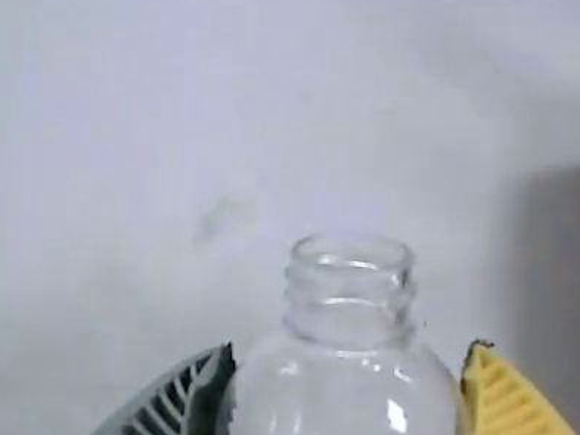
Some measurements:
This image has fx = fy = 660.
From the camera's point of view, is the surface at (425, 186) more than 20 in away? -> No
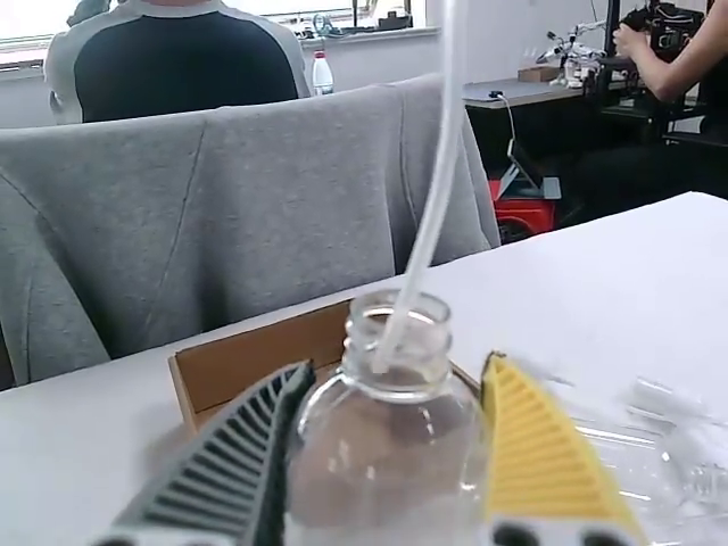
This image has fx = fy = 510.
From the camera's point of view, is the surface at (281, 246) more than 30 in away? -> No
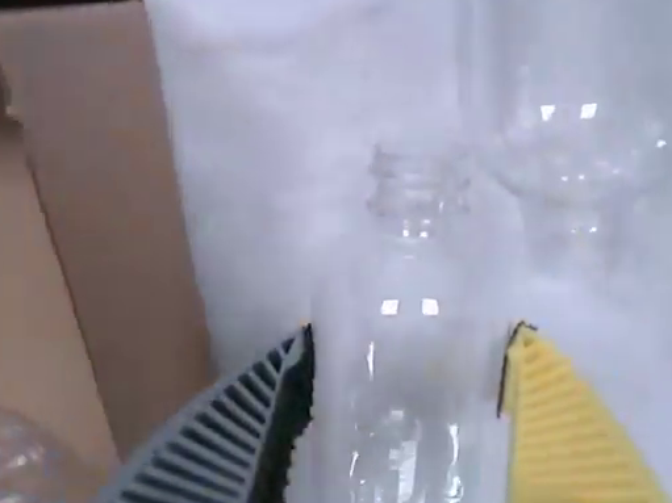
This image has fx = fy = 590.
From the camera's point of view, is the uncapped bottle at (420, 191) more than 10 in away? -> No
